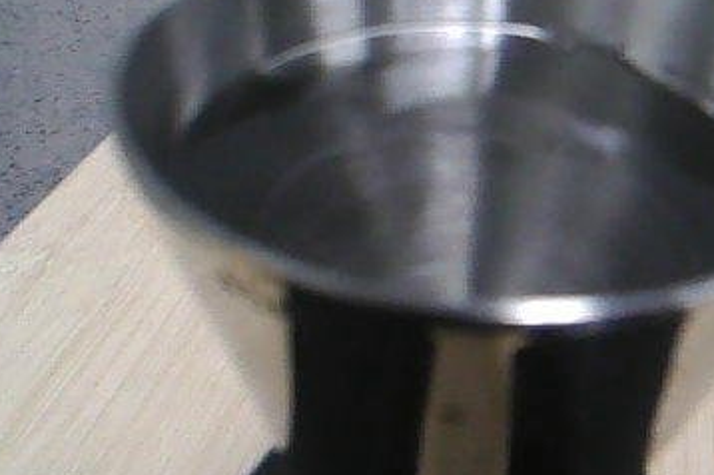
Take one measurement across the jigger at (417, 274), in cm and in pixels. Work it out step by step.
Actual size ≈ 3.9 cm
Endpoints: (121, 134), (693, 404)
Size in the image = √((693 − 121)² + (404 − 134)²) = 633 px
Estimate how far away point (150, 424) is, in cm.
20.7
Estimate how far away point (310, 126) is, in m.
0.085
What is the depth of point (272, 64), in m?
0.082
